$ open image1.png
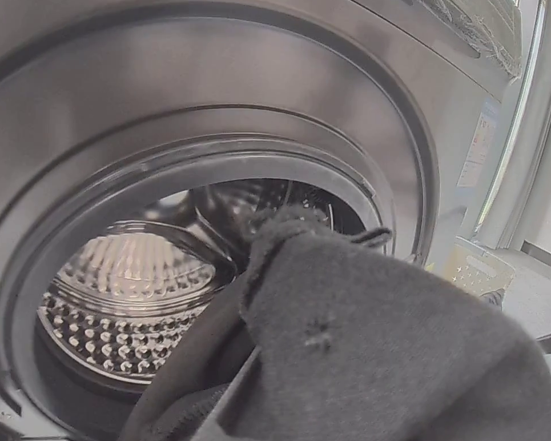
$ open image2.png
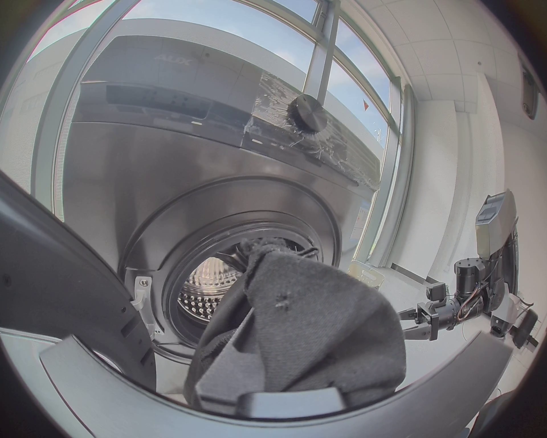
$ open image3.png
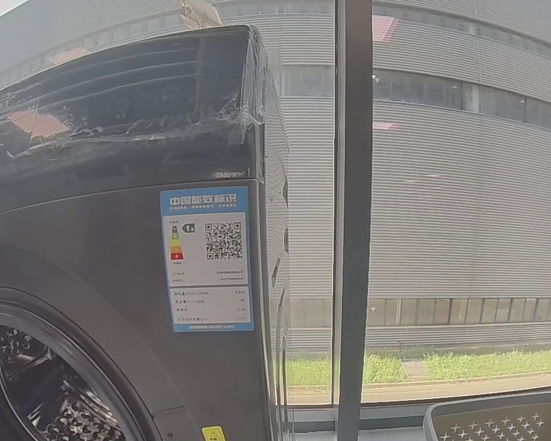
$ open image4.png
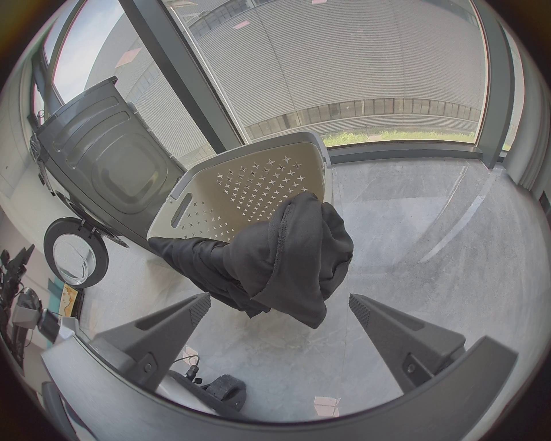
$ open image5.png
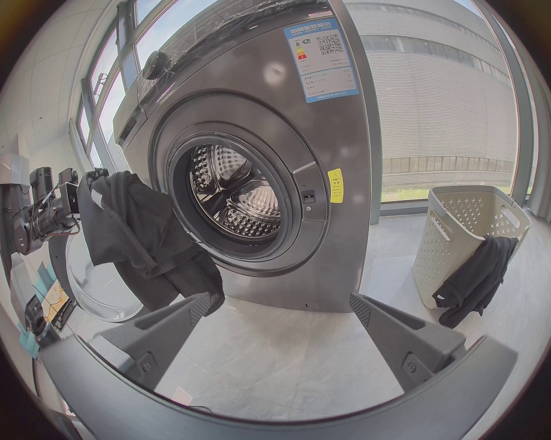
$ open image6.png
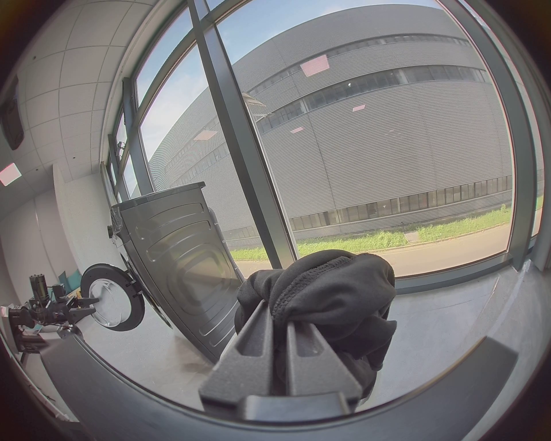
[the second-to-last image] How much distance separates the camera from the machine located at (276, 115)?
approximately 180 millimetres
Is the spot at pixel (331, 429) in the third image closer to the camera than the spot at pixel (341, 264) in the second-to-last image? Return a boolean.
false
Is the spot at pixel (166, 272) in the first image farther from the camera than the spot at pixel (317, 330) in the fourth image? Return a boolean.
true
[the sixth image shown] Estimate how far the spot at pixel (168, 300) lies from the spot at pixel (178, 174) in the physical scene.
approximately 1081 millimetres
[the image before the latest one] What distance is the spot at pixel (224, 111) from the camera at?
approximately 194 millimetres
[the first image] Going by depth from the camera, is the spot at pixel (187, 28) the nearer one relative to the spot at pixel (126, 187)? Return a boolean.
true
